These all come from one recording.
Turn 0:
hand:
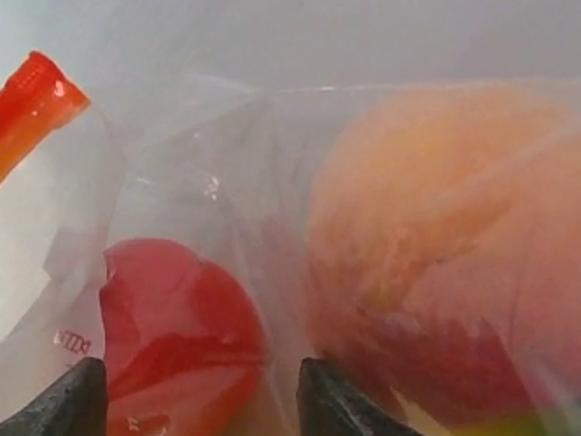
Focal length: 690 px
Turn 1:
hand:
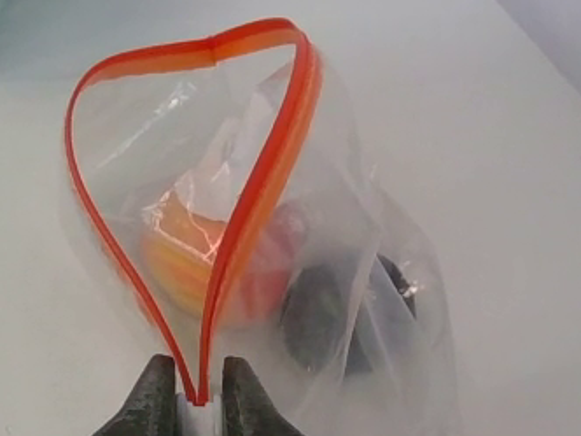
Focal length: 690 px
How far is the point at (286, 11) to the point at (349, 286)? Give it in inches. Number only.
9.8
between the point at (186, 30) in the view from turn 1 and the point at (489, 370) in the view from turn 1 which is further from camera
point at (186, 30) in the view from turn 1
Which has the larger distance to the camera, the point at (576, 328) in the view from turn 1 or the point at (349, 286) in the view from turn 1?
point at (576, 328) in the view from turn 1
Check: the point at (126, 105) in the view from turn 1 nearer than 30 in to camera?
yes
